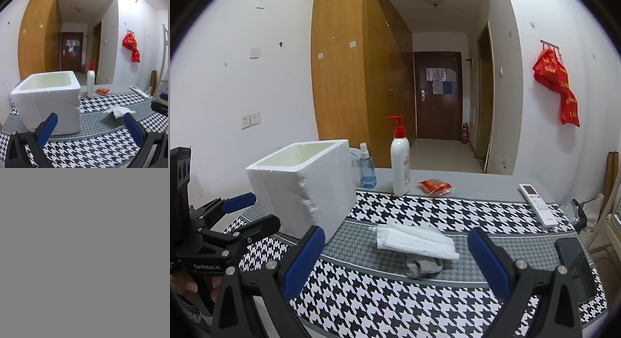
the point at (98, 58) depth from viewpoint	226.2 centimetres.
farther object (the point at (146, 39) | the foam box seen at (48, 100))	The point at (146, 39).
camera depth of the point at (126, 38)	113.4 centimetres.
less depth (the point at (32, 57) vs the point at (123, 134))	The point at (123, 134).
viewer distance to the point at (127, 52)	130.6 centimetres.
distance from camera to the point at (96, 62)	283.2 centimetres.
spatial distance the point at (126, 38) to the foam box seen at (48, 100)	155.3 centimetres.
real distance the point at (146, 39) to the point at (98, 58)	151.0 centimetres.
